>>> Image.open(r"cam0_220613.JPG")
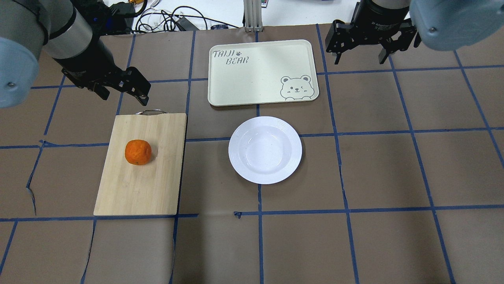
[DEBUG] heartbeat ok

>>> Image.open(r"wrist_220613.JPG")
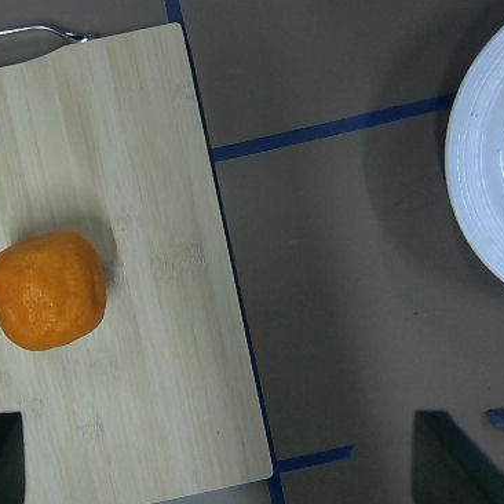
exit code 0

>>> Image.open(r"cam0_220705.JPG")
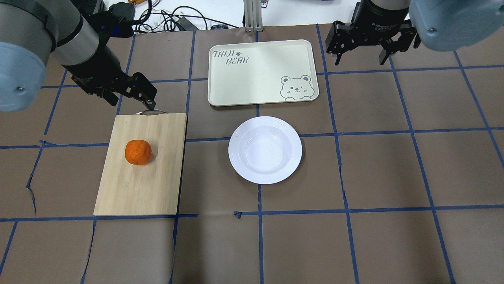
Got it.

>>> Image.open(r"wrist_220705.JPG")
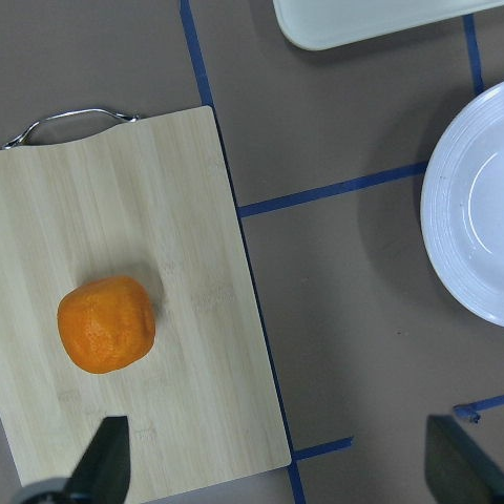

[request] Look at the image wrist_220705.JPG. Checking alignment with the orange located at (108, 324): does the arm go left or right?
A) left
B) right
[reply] A)
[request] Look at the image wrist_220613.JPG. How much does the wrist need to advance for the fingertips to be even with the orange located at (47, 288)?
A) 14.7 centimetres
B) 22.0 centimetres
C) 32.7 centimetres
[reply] B)
